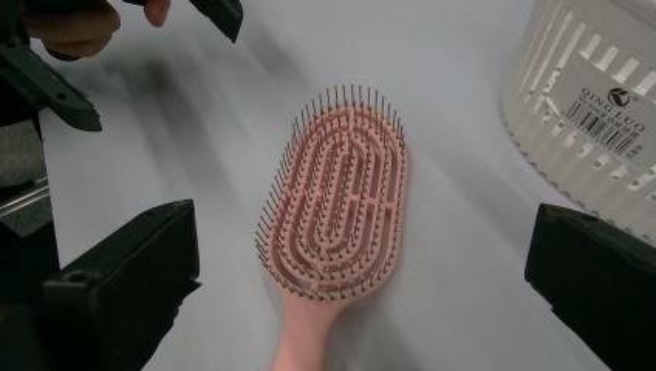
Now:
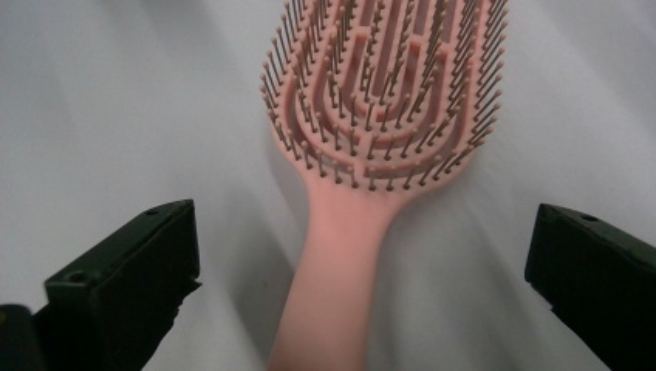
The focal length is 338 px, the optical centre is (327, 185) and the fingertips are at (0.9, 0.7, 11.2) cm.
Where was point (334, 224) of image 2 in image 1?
[298, 323]
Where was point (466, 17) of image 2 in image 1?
[385, 181]
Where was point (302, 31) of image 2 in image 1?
[283, 193]
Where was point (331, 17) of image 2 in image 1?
[302, 185]
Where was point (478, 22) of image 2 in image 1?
[394, 183]
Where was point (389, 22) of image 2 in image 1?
[336, 187]
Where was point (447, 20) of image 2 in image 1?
[372, 184]
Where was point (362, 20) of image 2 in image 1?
[320, 187]
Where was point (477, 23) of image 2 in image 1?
[393, 184]
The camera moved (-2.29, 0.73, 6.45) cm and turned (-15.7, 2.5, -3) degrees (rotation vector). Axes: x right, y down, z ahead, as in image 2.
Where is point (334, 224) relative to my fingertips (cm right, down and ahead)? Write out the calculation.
Same point in image 1: (298, 323)
Lens distortion: small
With the camera's turn undone = (298, 323) rotated by (15.7, -2.5, 3) degrees = (281, 222)
Shift in x = 281 − 334 = -53 px
Pixels from centre = 281 − 327 = -46 px
Depth = (focal length × move right − pixels from centre × move ahead) ÷ shift = (338 × (-2.29) − (-46) × 6.45) ÷ (-53) = (-774.02 − (-296.7)) ÷ (-53) = -477.32 ÷ (-53) = 9.0 cm
Right of the camera = (x − centre x) × depth ÷ focal length = (334 − 327) × 9.0 ÷ 338 = 0.2 cm
Down from the camera = (y − centre y) × depth ÷ focal length = (224 − 185) × 9.0 ÷ 338 = 1.0 cm
From the fingertips = (right, down, depth) − fingertips = (0.2, 1.0, 9.0) − (0.9, 0.7, 11.2) = (-0.7, 0.3, -2.2) cm
If I closed now, would that point be between the fingertips? yes
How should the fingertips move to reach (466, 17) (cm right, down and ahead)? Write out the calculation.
Same point in image 1: (385, 181)
Lens distortion: small
With the camera's turn undone = (385, 181) rotated by (15.7, -2.5, 3) degrees = (375, 89)
Shift in x = 375 − 466 = -91 px
Pixels from centre = 375 − 327 = 48 px
Depth = (focal length × move right − pixels from centre × move ahead) ÷ shift = (338 × (-2.29) − 48 × 6.45) ÷ (-91) = (-774.02 − 309.6) ÷ (-91) = -1083.62 ÷ (-91) = 11.9 cm
Right of the camera = (x − centre x) × depth ÷ focal length = (466 − 327) × 11.9 ÷ 338 = 4.9 cm
Down from the camera = (y − centre y) × depth ÷ focal length = (17 − 185) × 11.9 ÷ 338 = -5.9 cm
From the fingertips = (right, down, depth) − fingertips = (4.9, -5.9, 11.9) − (0.9, 0.7, 11.2) = (4.0, -6.6, 0.7) cm
If I closed now, would that point be between the fingertips? no
